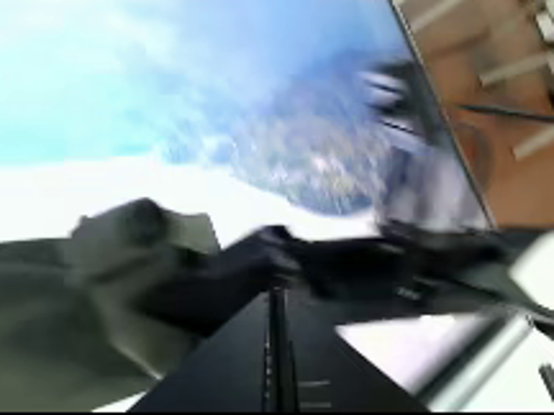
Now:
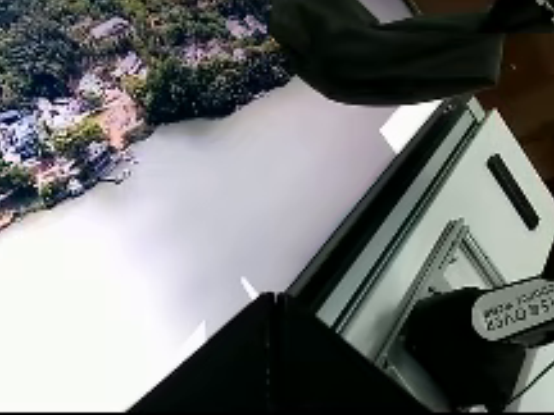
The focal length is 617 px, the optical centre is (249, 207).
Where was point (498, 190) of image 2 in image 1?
out of view
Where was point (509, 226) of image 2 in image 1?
out of view
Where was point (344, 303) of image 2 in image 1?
out of view
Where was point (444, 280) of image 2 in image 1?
out of view
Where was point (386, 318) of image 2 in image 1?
out of view
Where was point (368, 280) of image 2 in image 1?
out of view
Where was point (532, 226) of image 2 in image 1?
out of view
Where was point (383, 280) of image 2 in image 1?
out of view
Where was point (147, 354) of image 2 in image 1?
out of view
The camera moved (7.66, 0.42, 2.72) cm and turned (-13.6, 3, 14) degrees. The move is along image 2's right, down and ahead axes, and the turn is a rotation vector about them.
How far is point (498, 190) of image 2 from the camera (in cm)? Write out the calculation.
In image 1: out of view, so can't triangulate
Estimated depth ≈ 104.5 cm
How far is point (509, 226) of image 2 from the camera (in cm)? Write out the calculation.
In image 1: out of view, so can't triangulate
Estimated depth ≈ 101.8 cm
